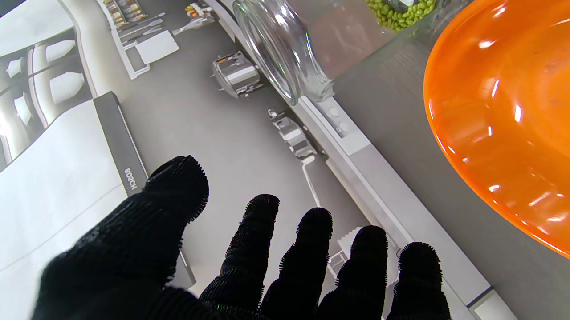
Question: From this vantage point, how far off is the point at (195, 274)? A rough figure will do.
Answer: Close to 433 millimetres.

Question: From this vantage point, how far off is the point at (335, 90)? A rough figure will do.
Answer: Close to 214 millimetres.

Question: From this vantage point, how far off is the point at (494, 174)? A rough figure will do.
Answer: Close to 188 millimetres.

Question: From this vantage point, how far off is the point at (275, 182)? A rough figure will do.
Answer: Close to 488 millimetres.

